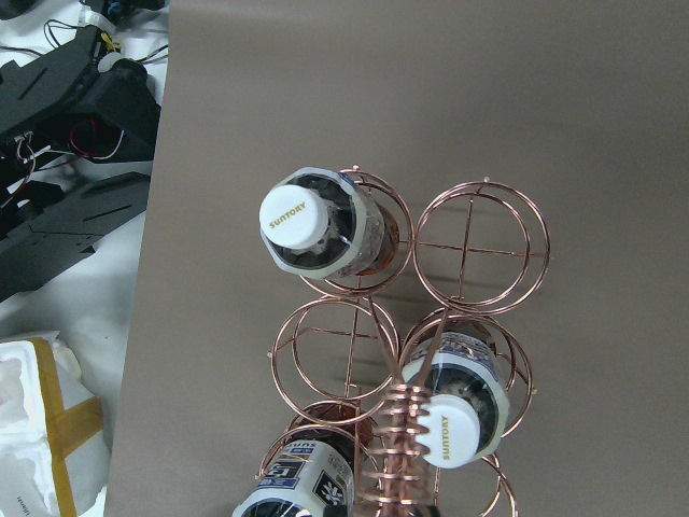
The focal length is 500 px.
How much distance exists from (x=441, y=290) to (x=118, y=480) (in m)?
0.395

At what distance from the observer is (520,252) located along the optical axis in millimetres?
472

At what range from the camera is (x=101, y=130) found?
21.03 inches

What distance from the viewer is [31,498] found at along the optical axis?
1.704ft

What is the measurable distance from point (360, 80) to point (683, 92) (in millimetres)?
294

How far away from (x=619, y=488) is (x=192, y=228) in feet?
1.582

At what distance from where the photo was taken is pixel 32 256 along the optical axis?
536mm

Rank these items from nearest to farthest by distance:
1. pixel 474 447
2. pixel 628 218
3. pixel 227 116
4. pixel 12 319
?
pixel 474 447 → pixel 628 218 → pixel 227 116 → pixel 12 319

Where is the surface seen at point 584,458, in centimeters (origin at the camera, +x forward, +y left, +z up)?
(46.8, -22.4, -18.4)

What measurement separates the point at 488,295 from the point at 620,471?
0.663 feet

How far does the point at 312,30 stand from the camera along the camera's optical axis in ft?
1.623

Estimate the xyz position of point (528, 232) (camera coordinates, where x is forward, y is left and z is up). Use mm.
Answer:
(471, -172, 28)

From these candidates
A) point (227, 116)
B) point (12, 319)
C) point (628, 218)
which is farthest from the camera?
point (12, 319)

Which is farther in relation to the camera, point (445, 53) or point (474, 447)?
point (445, 53)

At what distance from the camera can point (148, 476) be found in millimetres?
527

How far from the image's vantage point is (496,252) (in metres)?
0.474

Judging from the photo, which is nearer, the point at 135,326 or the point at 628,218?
the point at 628,218

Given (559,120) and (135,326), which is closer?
(559,120)

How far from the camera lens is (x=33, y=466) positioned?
0.533m

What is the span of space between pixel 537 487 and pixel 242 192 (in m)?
0.405

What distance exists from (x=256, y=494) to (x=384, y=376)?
202mm

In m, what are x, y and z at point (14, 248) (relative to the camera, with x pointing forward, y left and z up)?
(0.498, 0.330, 0.013)

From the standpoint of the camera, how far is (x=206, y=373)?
0.517m
